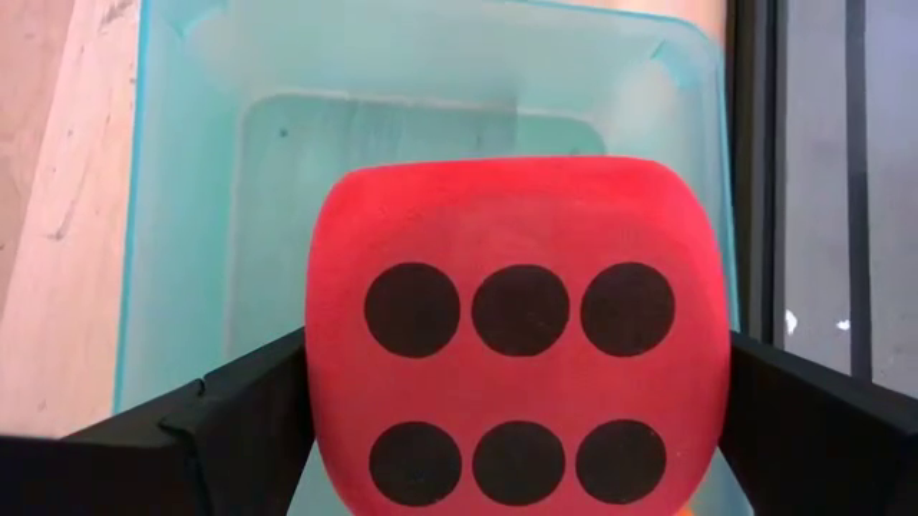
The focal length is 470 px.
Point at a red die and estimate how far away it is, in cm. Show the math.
Pixel: (518, 349)
Endpoints: (307, 336), (727, 336)
Apparent span = 727 - 307 = 420 px
Actual span ≈ 7.6 cm
Depth = focal length × actual span / apparent span = 470 × 7.6 / 420 = 8.5 cm
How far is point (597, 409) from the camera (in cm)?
8.4
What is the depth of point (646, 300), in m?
0.081
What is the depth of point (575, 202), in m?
0.079
